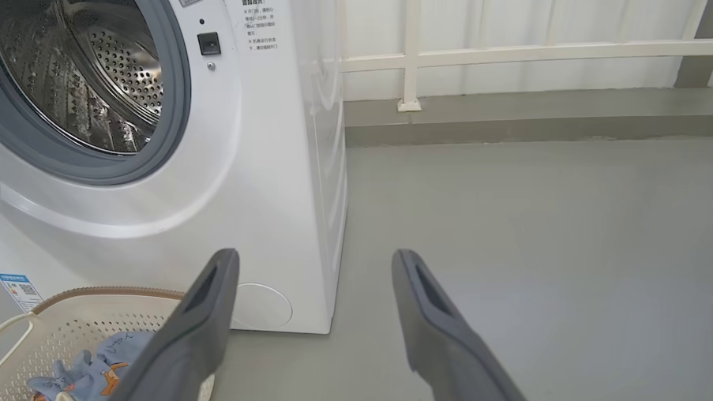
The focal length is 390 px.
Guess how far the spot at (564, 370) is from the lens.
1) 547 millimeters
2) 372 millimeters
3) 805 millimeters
1) 547 millimeters
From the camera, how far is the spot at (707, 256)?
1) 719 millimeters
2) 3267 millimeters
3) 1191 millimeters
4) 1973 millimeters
1) 719 millimeters
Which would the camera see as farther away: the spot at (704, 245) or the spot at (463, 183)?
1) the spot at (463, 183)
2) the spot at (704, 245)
1) the spot at (463, 183)
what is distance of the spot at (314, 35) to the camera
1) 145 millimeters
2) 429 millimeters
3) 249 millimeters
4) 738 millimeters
2) 429 millimeters
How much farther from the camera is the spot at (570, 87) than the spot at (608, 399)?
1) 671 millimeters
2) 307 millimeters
1) 671 millimeters
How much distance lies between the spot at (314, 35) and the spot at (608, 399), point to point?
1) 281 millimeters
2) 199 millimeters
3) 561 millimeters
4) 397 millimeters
3) 561 millimeters
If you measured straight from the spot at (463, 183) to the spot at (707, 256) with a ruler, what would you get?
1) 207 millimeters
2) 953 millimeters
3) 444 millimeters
3) 444 millimeters
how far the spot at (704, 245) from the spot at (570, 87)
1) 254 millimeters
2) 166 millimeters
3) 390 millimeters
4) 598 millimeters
4) 598 millimeters
